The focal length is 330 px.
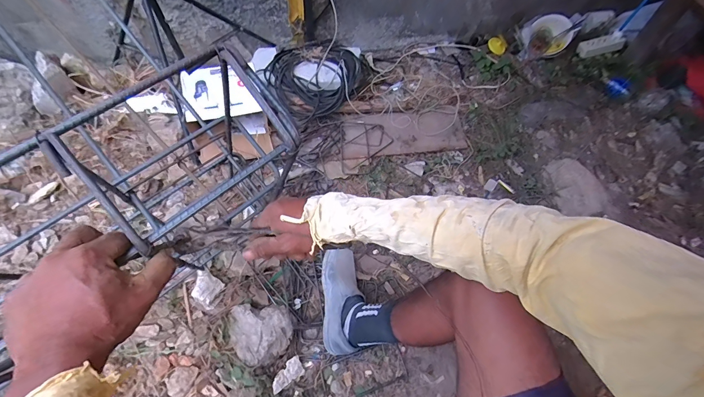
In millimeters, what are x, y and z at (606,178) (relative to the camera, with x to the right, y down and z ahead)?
(841, -66, 1099)

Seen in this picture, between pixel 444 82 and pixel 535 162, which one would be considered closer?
pixel 535 162

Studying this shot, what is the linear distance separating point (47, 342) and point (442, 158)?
1.007m

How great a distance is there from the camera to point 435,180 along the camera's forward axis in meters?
1.049

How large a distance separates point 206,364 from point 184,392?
0.215ft

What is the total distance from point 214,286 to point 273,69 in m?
0.751

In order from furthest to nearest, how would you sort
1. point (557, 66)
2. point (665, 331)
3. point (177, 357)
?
point (557, 66) > point (177, 357) > point (665, 331)

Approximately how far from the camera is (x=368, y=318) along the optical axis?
2.324 ft

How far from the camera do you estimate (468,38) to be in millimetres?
1306

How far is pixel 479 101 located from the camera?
46.55 inches

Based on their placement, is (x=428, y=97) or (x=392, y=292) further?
(x=428, y=97)

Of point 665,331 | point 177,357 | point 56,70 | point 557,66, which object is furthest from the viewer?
point 557,66

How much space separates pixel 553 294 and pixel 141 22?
1.387 metres

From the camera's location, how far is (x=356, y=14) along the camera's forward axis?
121.0cm

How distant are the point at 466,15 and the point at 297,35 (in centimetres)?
64.7

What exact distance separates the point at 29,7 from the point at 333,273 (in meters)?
1.266

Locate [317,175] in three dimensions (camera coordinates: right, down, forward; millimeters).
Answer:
(-109, -74, 1050)

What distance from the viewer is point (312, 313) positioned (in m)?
0.854

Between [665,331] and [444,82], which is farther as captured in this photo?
[444,82]

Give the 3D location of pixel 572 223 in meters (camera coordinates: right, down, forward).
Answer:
(0.188, 0.021, 0.284)

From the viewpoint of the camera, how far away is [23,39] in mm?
1101

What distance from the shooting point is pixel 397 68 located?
4.203ft

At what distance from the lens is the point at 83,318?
254mm
